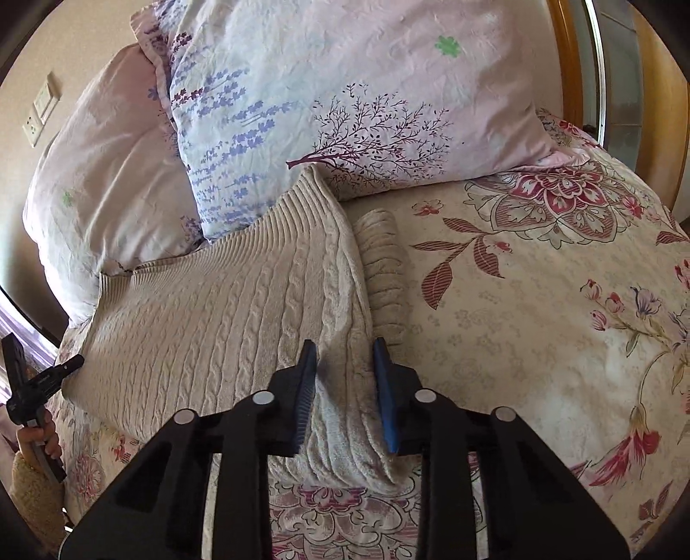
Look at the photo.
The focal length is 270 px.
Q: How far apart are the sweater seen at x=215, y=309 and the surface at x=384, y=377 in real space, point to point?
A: Taking depth into account, the sweater seen at x=215, y=309 and the surface at x=384, y=377 are 145 mm apart.
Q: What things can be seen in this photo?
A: A cable-knit garment, pillows, a patterned bedspread, wall fittings, black gripper parts and a hand holding a black device.
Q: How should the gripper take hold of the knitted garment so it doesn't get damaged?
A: Gently pinch a thick fold
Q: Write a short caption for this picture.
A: Black gripper jaws reach toward a folded beige knit on a bed.
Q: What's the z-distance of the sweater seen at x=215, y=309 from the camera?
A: The z-distance from the camera to the sweater seen at x=215, y=309 is 184 mm.
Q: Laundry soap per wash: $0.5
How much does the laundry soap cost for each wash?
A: $0.5
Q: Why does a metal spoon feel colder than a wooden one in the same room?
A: Metal conducts heat away from your hand faster than wood does.
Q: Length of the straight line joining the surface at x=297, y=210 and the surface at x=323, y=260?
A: Between the surface at x=297, y=210 and the surface at x=323, y=260, the distance is 66 mm.
